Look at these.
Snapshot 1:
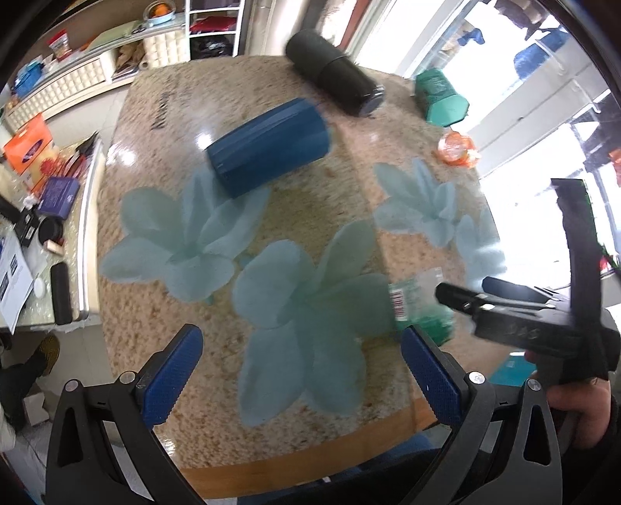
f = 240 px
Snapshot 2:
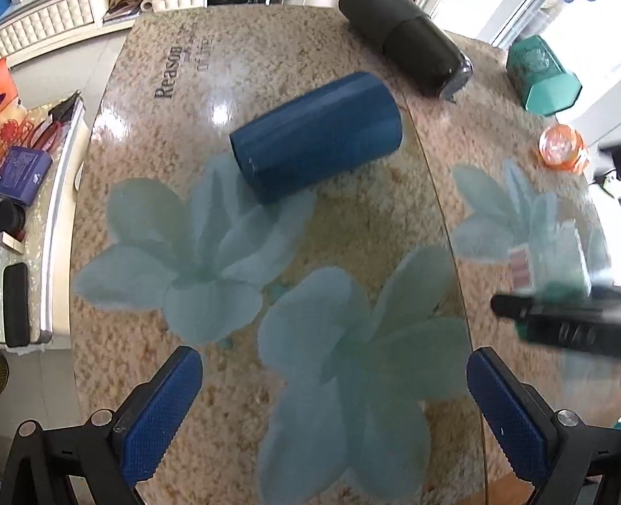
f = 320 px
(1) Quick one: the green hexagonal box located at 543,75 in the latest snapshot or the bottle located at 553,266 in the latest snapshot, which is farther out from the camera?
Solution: The green hexagonal box
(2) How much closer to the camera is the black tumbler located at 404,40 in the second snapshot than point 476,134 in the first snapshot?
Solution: 30.1 cm
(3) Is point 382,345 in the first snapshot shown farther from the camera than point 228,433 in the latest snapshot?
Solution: Yes
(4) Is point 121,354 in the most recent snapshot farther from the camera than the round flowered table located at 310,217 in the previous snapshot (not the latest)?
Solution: No
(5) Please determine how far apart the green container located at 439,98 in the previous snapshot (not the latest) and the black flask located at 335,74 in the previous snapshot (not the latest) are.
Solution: Approximately 20.8 cm
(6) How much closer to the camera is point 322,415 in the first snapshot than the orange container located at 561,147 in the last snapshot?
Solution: 8.4 cm
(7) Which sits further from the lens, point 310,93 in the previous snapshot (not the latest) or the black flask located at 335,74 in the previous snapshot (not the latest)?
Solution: Point 310,93 in the previous snapshot (not the latest)
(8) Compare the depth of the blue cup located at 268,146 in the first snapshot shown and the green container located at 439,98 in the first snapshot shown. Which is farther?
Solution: The green container
